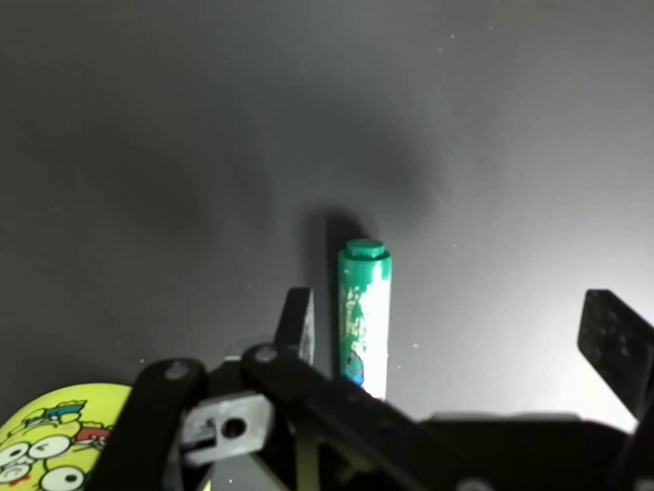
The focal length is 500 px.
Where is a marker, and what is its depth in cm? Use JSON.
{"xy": [363, 314], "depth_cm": 17.9}
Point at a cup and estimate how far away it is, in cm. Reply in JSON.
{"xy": [41, 436], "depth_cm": 15.7}
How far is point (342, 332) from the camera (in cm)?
18.6
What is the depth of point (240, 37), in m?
0.17
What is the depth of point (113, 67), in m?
0.17
